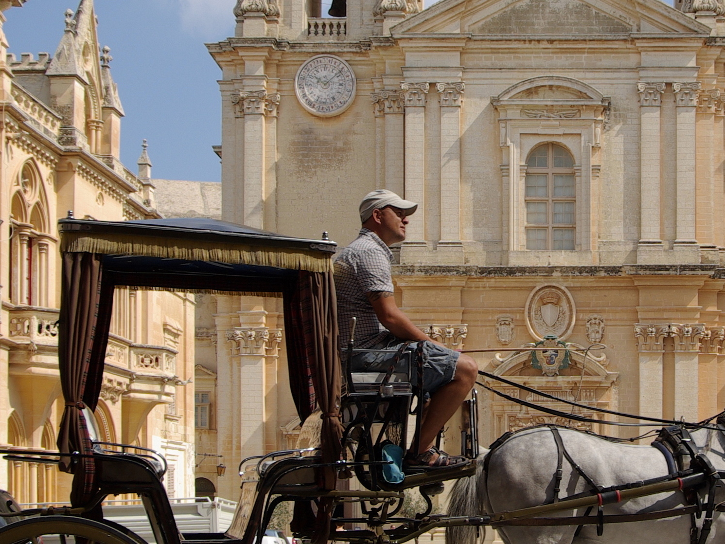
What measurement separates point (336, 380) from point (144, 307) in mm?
26772

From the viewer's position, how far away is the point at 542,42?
122 feet

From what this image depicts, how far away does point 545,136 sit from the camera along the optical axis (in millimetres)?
37053

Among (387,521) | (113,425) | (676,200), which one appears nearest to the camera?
(387,521)

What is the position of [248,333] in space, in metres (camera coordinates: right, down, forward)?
(-2.56, 1.37, 36.57)

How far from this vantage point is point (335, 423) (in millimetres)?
7685

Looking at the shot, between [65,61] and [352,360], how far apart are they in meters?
26.6

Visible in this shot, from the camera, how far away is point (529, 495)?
8.36 m

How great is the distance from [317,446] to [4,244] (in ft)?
68.1

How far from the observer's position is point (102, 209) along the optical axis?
34.8 meters

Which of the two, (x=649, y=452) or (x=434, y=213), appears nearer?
(x=649, y=452)

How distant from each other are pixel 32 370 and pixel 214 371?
61.6 ft

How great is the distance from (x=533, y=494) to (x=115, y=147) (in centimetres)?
2914

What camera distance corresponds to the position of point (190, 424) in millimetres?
39984

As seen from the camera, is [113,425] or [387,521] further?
[113,425]

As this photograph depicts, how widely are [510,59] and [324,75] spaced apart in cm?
445

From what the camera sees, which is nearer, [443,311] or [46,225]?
[46,225]

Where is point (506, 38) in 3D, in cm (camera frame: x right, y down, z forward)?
(340, -552, 3717)

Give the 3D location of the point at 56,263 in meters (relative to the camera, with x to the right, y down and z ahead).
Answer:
(-5.68, -0.17, 30.27)

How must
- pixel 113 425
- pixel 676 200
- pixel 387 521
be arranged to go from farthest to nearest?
1. pixel 676 200
2. pixel 113 425
3. pixel 387 521

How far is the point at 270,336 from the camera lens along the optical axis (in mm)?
36907

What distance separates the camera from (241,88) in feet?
124

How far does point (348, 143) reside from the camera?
37.9m
